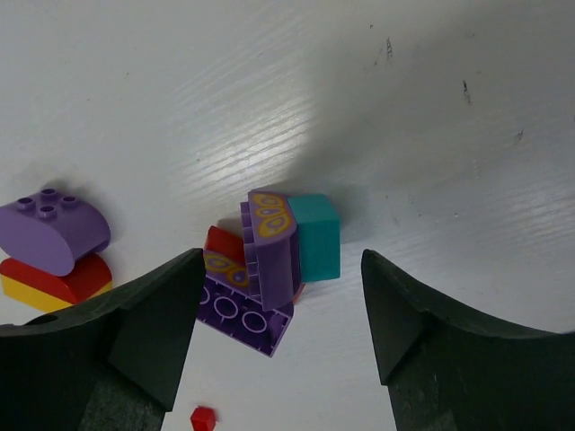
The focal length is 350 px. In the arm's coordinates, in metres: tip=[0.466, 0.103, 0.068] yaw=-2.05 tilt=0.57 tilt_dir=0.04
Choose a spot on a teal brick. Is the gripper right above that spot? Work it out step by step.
Teal brick: at (316, 215)
Where the gripper would land: (281, 258)
Offset right in the picture ≈ 0.009 m
Offset up in the picture ≈ 0.013 m
Picture right, in the arm's axes = (cos(yaw), sin(yaw)) = (cos(-2.05), sin(-2.05)) = (-0.461, -0.887)
Picture up, in the arm's axes = (-sin(yaw), cos(yaw)) = (0.887, -0.461)
Move = offset right × picture right + offset up × picture up = 0.009 × (-0.461, -0.887) + 0.013 × (0.887, -0.461) = (0.007, -0.014) m
Target = tip + move = (0.466, 0.103) + (0.007, -0.014) = (0.473, 0.089) m
Length of the move = √(0.007² + (-0.014)²) = 0.016 m
Lined up (within 0.02 m)? 0.016 < 0.02, so yes
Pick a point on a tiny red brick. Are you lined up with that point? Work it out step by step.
Tiny red brick: at (202, 417)
Where the gripper would land: (281, 258)
Offset right in the picture ≈ -0.084 m
Offset up in the picture ≈ -0.180 m
Picture right, in the arm's axes = (cos(yaw), sin(yaw)) = (cos(-2.05), sin(-2.05)) = (-0.461, -0.887)
Picture up, in the arm's axes = (-sin(yaw), cos(yaw)) = (0.887, -0.461)
Move = offset right × picture right + offset up × picture up = -0.084 × (-0.461, -0.887) + (-0.180) × (0.887, -0.461) = (-0.121, 0.157) m
Target = tip + move = (0.466, 0.103) + (-0.121, 0.157) = (0.345, 0.260) m
Length of the move = √((-0.121)² + 0.157²) = 0.198 m
Lined up (within 0.02 m)? 0.198 ≥ 0.02, so no
